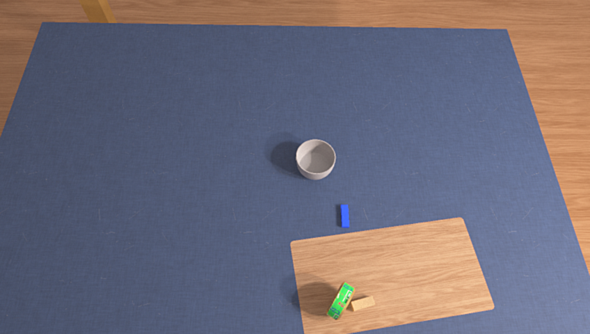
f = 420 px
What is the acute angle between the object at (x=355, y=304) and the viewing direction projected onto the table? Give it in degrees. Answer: 70 deg.
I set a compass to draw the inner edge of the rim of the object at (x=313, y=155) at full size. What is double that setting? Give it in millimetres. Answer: 104 mm.
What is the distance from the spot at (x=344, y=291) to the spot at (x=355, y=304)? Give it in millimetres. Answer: 78 mm.
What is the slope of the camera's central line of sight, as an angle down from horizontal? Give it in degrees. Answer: 62 deg.
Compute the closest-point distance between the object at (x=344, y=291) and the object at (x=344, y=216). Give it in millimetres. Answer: 155 mm.
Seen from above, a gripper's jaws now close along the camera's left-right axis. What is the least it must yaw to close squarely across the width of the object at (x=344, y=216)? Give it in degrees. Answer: 4 deg.
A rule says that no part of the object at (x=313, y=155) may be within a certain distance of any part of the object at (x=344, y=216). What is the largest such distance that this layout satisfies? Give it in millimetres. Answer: 89 mm.
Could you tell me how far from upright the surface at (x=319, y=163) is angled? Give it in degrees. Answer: 90 deg.
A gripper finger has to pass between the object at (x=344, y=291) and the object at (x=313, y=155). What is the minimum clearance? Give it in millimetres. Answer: 287 mm.
